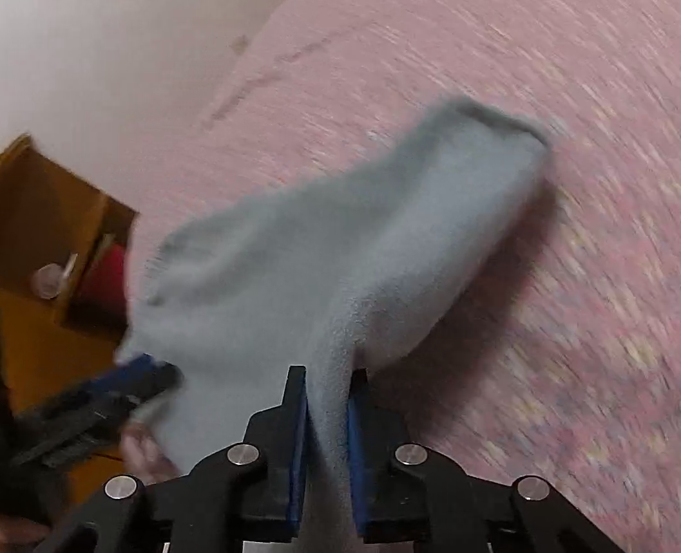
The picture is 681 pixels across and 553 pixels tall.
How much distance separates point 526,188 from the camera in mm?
131

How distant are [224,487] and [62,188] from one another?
4.598 ft

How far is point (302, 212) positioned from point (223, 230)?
0.272 ft

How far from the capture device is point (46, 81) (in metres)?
0.95

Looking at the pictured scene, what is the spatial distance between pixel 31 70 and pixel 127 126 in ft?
1.46

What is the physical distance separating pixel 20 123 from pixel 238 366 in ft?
4.57

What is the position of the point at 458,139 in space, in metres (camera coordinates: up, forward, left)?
(0.062, 0.165, -0.054)

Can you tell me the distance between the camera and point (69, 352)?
85.4 cm

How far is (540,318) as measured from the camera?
121 millimetres

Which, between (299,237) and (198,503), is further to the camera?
(299,237)

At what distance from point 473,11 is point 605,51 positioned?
10.8 cm

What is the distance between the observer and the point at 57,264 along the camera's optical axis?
0.98m

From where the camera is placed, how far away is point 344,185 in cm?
20.2

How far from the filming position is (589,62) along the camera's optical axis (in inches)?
5.41

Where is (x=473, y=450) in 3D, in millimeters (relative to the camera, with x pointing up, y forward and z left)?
(-59, 120, -46)

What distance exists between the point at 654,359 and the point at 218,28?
166.8 cm

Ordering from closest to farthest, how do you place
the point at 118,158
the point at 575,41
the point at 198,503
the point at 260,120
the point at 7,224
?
the point at 198,503, the point at 575,41, the point at 260,120, the point at 7,224, the point at 118,158

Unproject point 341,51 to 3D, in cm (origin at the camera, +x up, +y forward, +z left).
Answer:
(19.2, 29.8, -0.3)

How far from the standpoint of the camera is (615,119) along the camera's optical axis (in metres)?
0.12

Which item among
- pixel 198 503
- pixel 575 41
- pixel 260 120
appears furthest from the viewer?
pixel 260 120

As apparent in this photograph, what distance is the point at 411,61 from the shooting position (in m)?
0.23

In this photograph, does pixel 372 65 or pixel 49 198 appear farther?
pixel 49 198

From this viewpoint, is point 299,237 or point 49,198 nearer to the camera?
point 299,237
